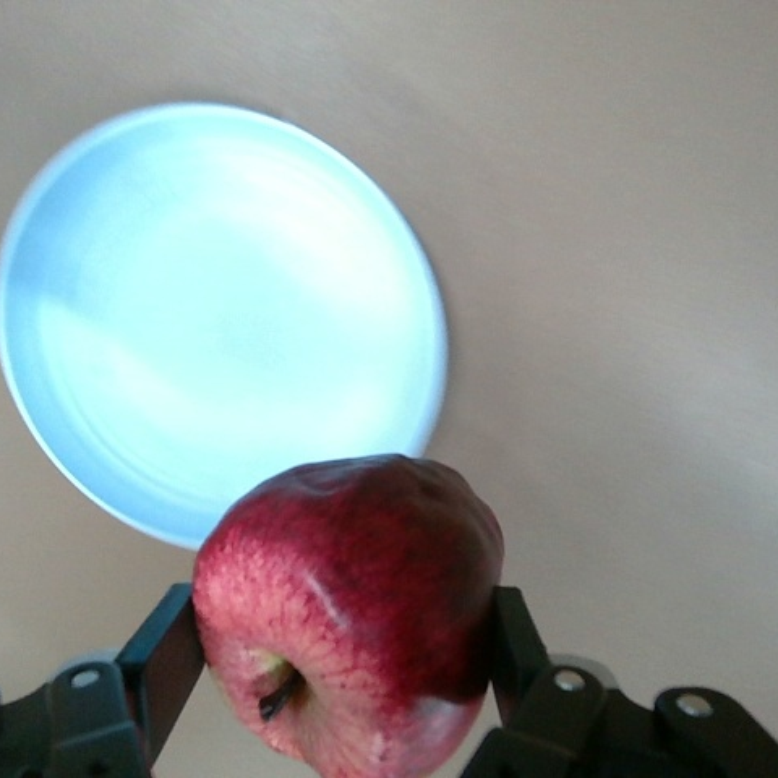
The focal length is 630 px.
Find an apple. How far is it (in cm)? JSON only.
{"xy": [344, 579], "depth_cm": 13.0}
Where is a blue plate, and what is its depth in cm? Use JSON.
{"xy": [219, 315], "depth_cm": 29.2}
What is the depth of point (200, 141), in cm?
26.1
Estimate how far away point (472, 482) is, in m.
0.32
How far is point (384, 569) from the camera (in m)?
0.13
